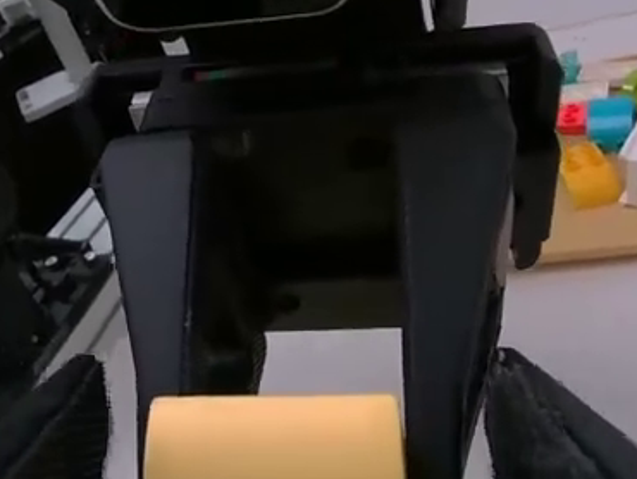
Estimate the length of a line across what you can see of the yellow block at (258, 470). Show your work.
Physical span ≈ 3.3 cm
Edges: (145, 470), (405, 470)
Span in the image = 405 − 145 = 260 px
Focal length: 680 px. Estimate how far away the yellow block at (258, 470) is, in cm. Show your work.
Depth = focal length × physical span ÷ span in the image = 680 × 3.3 ÷ 260 = 8.6 cm
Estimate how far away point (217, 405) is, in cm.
9.0
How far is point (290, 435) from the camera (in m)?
0.09
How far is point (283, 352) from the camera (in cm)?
44.8
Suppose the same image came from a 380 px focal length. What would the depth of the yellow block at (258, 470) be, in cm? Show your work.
Depth = focal length × physical span ÷ span in the image = 380 × 3.3 ÷ 260 = 4.8 cm
